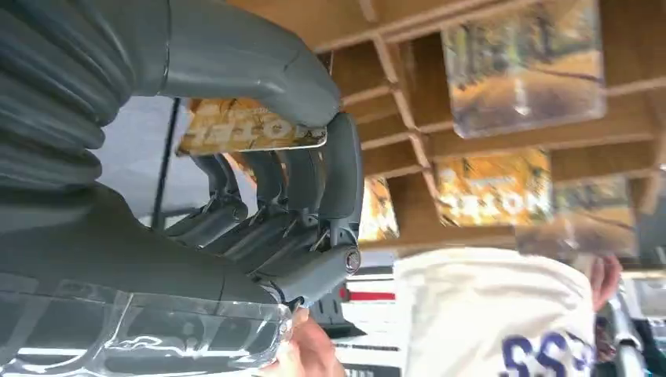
How far does the camera sit from the point at [649, 60]?
Options: 25.2 centimeters | 12.8 centimeters
12.8 centimeters
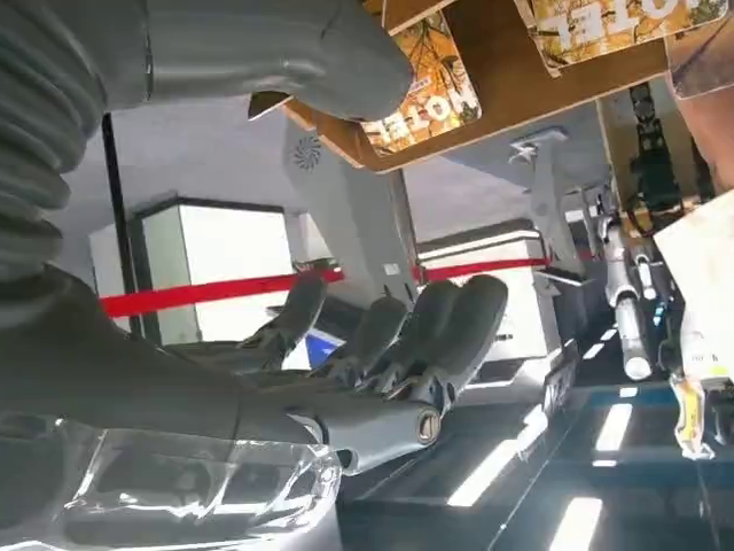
How far does the camera sit from the rack at pixel [510, 79]?
Options: 34.3 centimeters | 11.6 centimeters | 59.0 centimeters | 19.9 centimeters
19.9 centimeters
